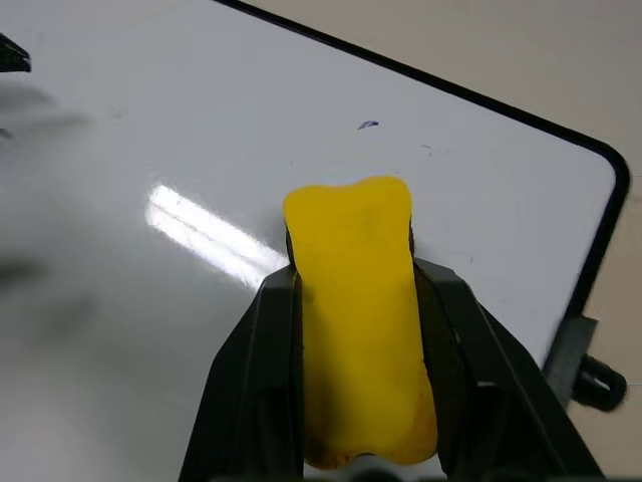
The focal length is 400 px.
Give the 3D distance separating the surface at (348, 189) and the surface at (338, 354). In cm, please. 4.4 cm
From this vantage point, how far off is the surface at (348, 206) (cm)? 10.4 cm
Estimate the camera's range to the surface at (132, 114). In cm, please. 15.9 cm
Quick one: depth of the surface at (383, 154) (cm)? 14.9 cm
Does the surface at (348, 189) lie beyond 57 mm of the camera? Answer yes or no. yes
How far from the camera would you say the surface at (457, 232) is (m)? 0.136 m
